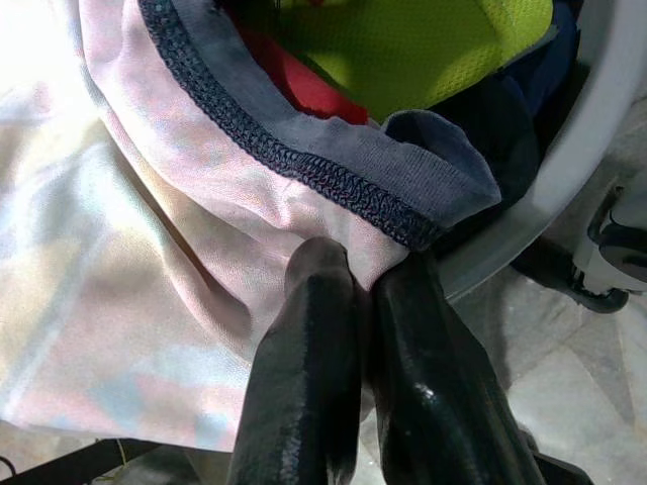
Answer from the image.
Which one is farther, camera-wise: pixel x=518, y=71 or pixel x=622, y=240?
Pixel x=622, y=240
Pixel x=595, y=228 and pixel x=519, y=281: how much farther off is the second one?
Roughly 0.252 metres
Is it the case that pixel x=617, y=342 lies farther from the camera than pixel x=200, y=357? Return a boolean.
True
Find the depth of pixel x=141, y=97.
Roughly 0.103 metres
